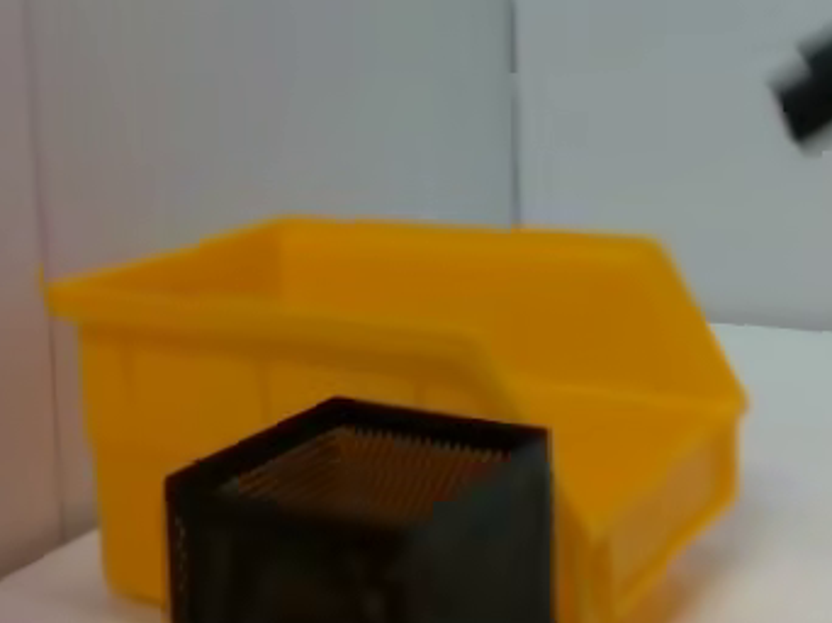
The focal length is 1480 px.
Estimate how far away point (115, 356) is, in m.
0.531
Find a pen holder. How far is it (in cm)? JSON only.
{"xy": [361, 553], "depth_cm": 33.2}
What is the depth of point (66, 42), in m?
0.626
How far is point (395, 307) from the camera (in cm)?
62.0
